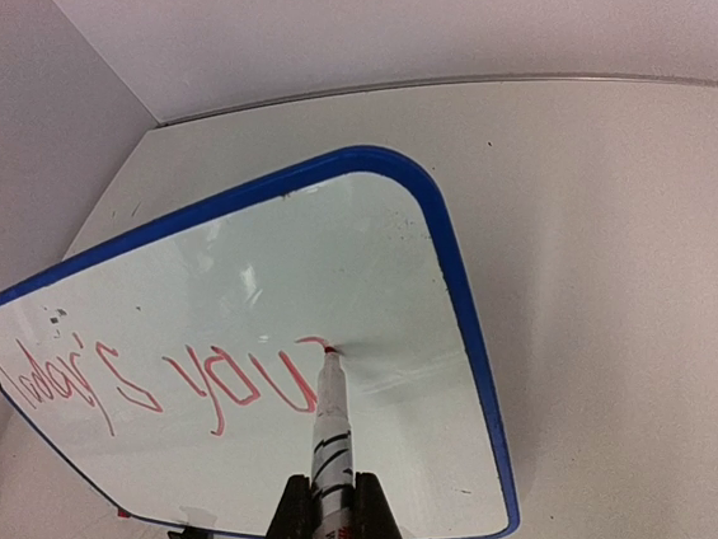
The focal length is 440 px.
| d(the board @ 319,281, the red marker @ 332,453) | 48 mm |
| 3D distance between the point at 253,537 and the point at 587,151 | 396 mm |
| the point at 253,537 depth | 246 mm |
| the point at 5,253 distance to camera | 541 mm |
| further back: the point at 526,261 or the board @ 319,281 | the point at 526,261 |
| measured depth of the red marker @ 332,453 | 96 mm |
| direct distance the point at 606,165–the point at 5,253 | 805 mm |
